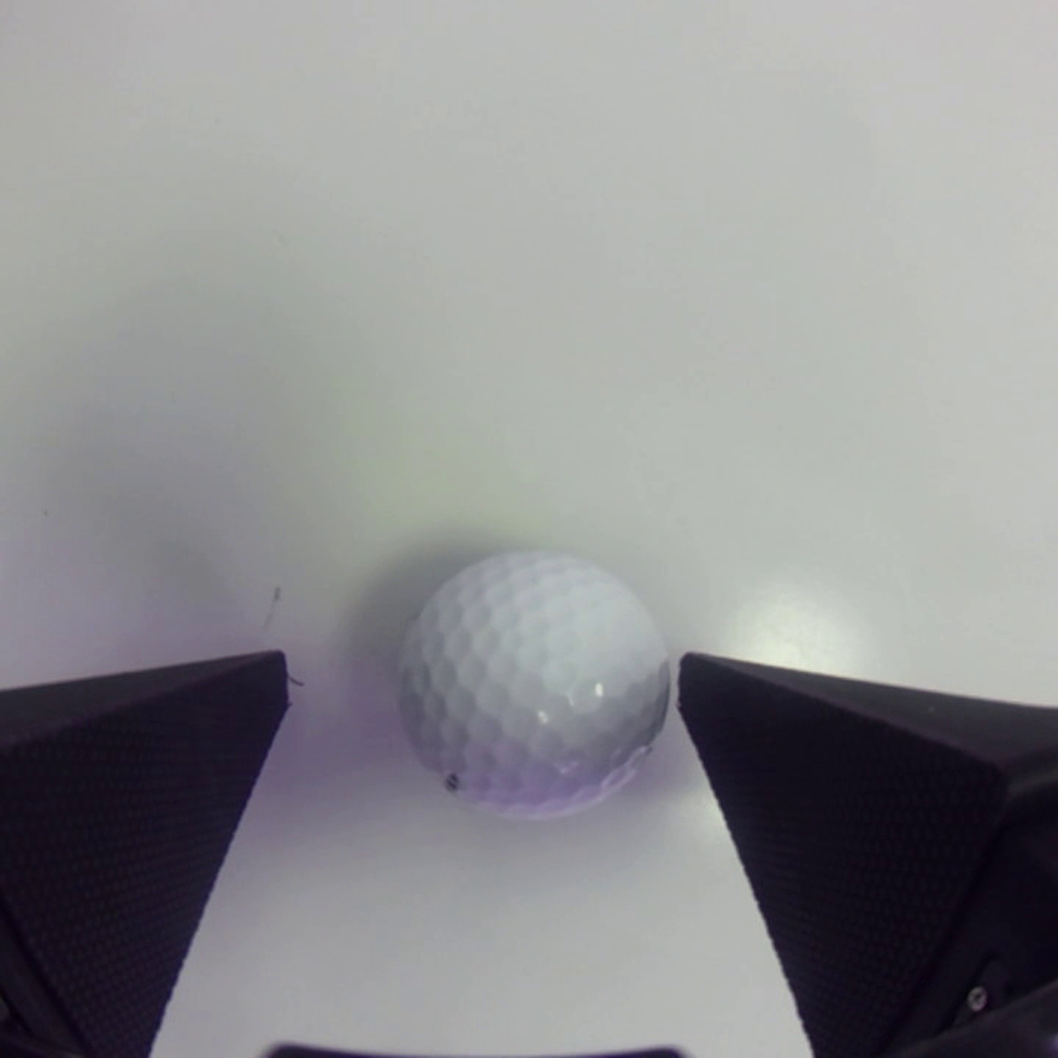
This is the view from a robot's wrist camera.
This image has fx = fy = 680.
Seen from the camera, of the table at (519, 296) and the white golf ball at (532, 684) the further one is the table.
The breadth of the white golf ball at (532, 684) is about 4.3 cm.
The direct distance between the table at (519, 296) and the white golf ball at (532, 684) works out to 8.4 cm.
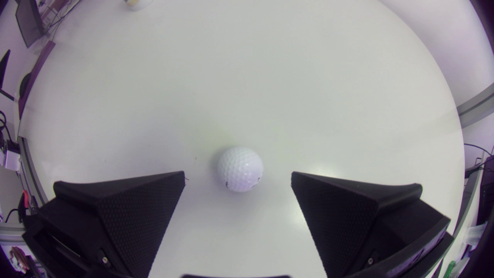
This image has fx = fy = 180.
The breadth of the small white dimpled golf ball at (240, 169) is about 4.2 cm.
